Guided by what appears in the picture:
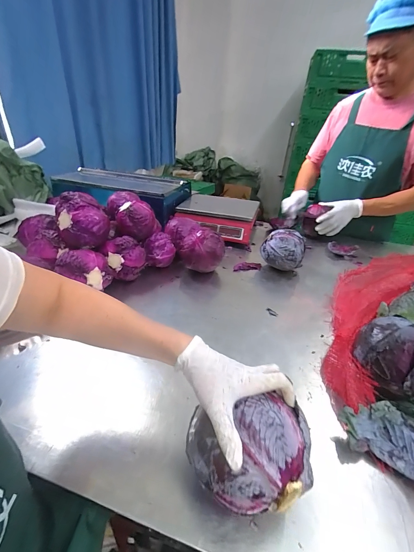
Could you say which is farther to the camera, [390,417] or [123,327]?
[390,417]

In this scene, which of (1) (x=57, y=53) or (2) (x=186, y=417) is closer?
(2) (x=186, y=417)

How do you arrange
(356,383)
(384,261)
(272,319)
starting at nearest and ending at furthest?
(356,383) < (272,319) < (384,261)

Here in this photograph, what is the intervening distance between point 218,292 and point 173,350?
1.335 feet

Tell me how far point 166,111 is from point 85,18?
0.613m

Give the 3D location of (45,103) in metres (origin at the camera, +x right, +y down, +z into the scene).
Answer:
(-0.628, -0.672, 1.019)

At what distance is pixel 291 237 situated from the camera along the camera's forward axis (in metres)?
0.731

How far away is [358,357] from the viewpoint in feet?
1.430

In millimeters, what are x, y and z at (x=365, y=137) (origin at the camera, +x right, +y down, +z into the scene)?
(462, -405, 765)

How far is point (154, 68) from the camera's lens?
4.235 feet

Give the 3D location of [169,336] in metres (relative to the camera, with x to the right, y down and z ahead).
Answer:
(-0.045, 0.072, 0.311)

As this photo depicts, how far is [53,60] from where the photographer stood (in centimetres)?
94.3

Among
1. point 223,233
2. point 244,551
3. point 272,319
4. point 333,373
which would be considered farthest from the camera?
point 223,233

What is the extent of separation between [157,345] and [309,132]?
165.2 cm

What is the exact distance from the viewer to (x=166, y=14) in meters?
1.138

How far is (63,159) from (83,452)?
1.161 meters

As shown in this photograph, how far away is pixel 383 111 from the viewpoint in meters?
0.710

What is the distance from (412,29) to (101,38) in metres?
1.055

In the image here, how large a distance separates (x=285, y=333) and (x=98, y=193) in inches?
28.91

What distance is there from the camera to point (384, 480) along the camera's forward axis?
344 millimetres

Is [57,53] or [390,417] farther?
[57,53]

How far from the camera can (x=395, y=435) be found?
0.374 meters

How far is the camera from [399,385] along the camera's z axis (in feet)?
1.297
